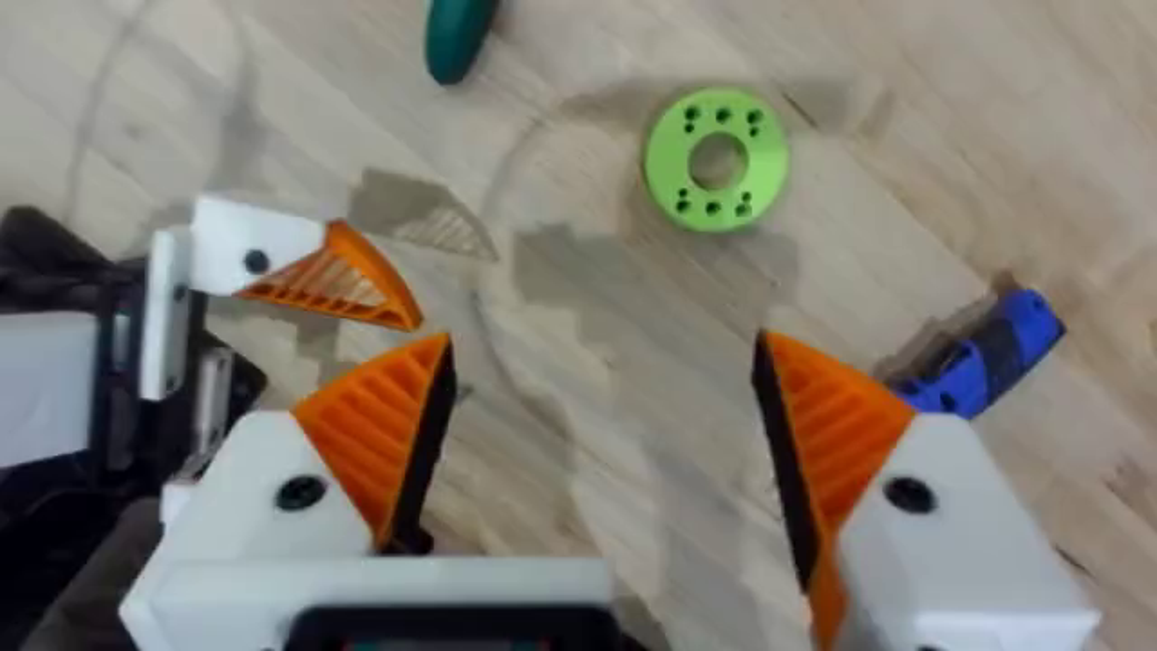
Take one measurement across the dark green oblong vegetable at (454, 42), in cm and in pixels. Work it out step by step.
Physical span ≈ 3.4 cm
Endpoints: (425, 42), (483, 42)
Span in the image = 483 − 425 = 58 px
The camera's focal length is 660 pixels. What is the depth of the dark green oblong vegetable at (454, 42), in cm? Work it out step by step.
Distance from the camera = focal length × physical span ÷ span in the image = 660 × 3.4 ÷ 58 = 38.7 cm
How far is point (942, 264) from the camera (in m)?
0.447
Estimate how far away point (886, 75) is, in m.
0.415
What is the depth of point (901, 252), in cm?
44.5
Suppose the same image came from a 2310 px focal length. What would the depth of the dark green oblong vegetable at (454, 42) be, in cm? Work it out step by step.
Distance from the camera = focal length × physical span ÷ span in the image = 2310 × 3.4 ÷ 58 = 135.4 cm
